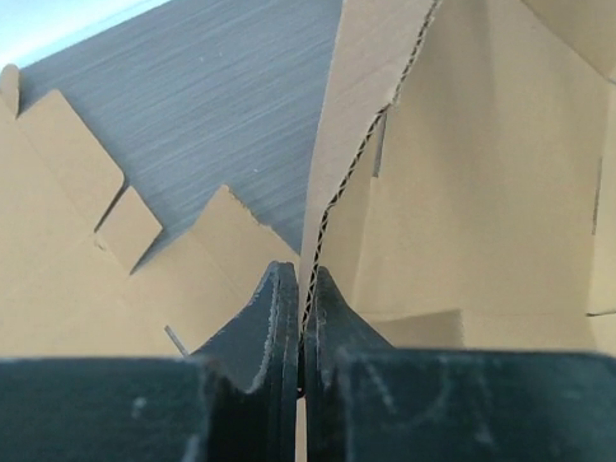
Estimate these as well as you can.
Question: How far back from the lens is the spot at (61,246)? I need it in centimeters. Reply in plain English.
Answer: The distance from the camera to the spot at (61,246) is 45.9 centimeters.

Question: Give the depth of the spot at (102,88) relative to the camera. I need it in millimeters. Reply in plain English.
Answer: Seen from the camera, the spot at (102,88) lies at a depth of 535 millimeters.

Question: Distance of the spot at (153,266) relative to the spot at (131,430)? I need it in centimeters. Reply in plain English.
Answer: Measured in 3D, the distance from the spot at (131,430) to the spot at (153,266) is 43.0 centimeters.

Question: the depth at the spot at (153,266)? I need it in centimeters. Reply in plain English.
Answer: From where the picture was taken, the spot at (153,266) is about 44.2 centimeters away.

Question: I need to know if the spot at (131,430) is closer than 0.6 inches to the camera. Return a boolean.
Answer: false

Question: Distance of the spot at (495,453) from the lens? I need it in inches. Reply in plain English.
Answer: The range from the camera to the spot at (495,453) is 1.2 inches.

